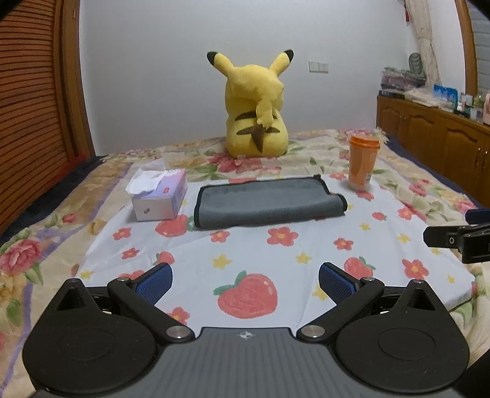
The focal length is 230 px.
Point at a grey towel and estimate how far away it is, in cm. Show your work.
Location: (269, 202)
Edges: (194, 209), (342, 195)
Apparent size = sqrt((342 - 194)^2 + (209 - 195)^2) = 149 px
Real size: about 30.2 cm
Depth = focal length * real size / apparent size = 230 * 30.2 / 149 = 46.6 cm
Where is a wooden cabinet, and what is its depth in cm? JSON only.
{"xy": [438, 144], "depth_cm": 107.2}
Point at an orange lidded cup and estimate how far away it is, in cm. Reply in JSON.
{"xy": [363, 163], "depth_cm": 49.9}
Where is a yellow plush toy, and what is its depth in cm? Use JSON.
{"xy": [256, 113], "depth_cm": 73.3}
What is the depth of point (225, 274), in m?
0.32
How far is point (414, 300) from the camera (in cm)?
7.4
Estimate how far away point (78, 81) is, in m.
1.26
